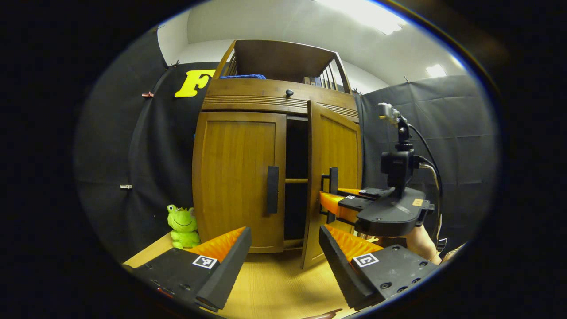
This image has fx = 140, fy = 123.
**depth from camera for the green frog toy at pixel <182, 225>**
40.5 centimetres

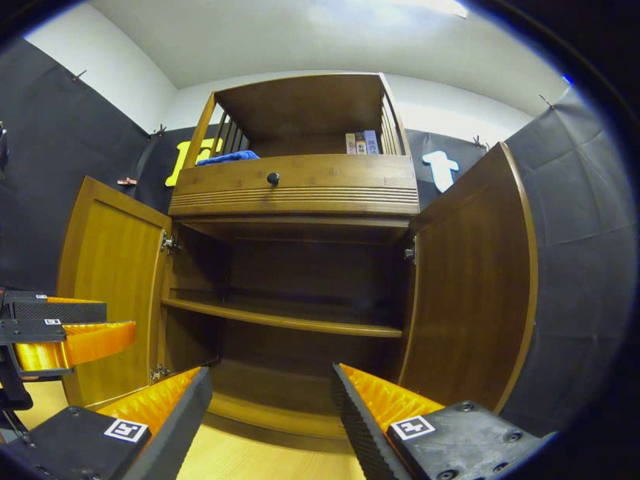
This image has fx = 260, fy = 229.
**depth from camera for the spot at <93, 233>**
31.9 centimetres

